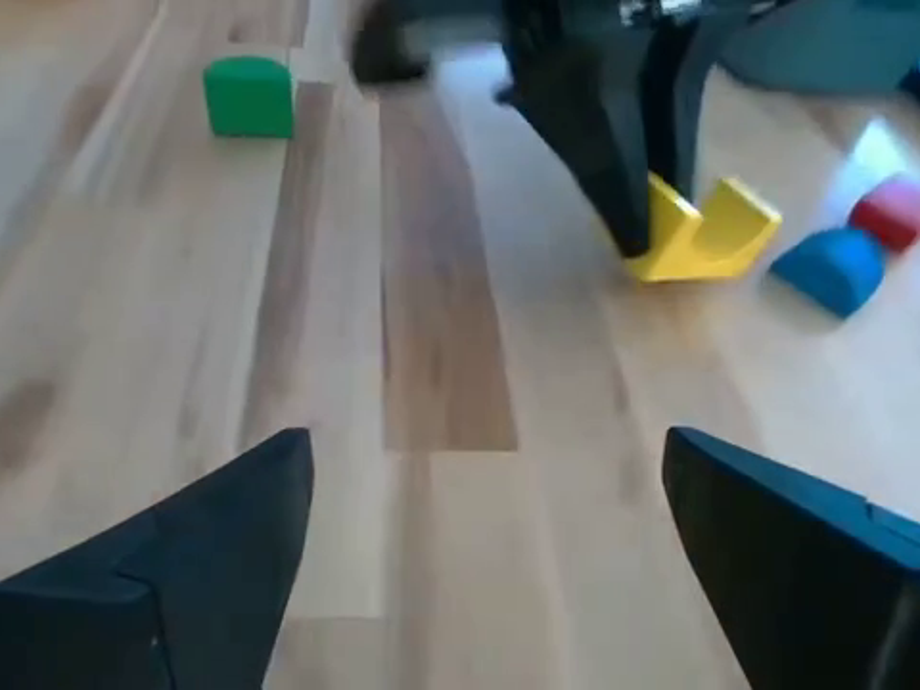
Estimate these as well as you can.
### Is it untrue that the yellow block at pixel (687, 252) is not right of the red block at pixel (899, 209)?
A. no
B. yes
A. no

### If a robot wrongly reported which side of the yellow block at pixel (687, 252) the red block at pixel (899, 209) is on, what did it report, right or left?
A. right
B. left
B. left

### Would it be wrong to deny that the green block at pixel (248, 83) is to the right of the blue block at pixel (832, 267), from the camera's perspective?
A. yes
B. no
B. no

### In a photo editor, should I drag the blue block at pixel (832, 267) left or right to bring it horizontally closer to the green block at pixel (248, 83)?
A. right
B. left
B. left

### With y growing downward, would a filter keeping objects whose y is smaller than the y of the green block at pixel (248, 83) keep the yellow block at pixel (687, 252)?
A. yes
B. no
B. no

